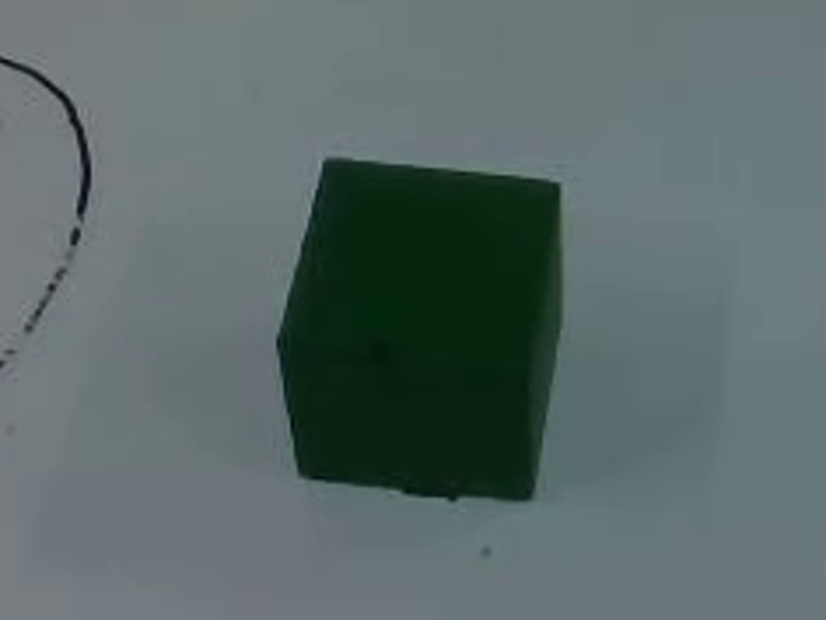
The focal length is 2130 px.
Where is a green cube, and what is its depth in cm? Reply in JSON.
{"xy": [428, 292], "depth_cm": 41.8}
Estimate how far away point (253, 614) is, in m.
0.426
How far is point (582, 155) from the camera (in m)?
0.508
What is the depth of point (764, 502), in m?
0.444
